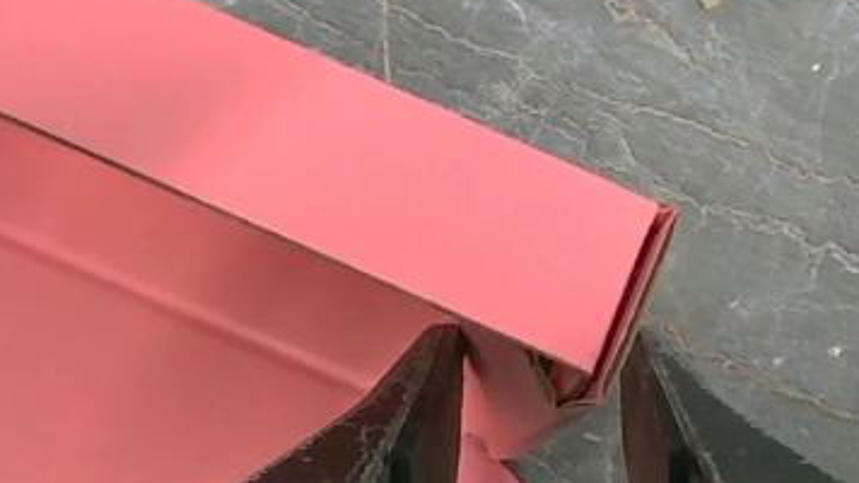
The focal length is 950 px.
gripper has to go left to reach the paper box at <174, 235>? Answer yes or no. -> Yes.
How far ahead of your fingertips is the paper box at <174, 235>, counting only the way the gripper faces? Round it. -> Still 3 centimetres.
